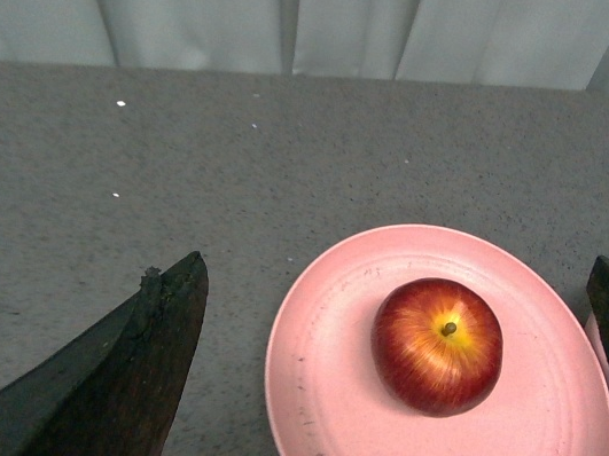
Q: Tell me the distance from the camera to the plate located at (330, 405).
1: 29 centimeters
2: 58 centimeters
A: 1
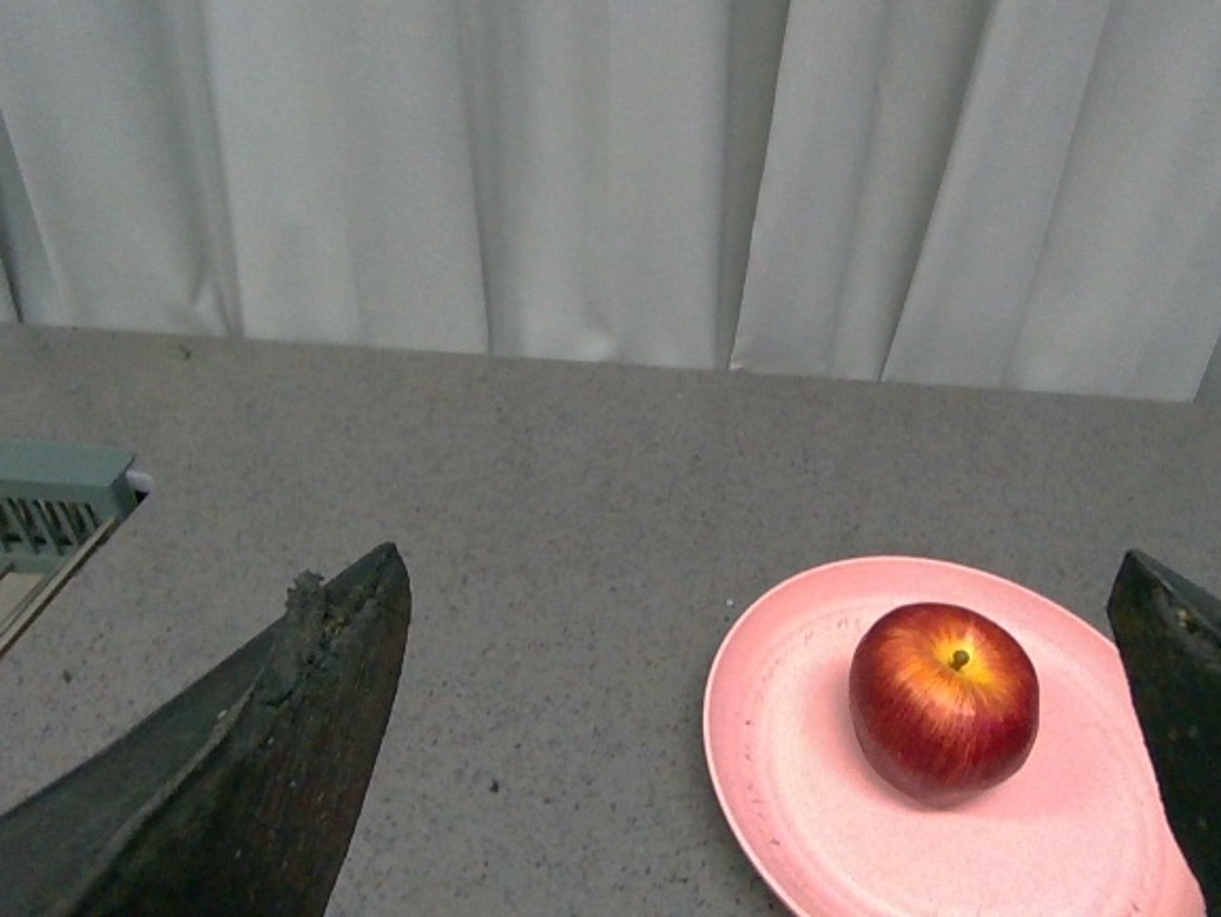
Q: Tell me the distance from the camera to the apple.
1: 16 centimeters
2: 35 centimeters
A: 2
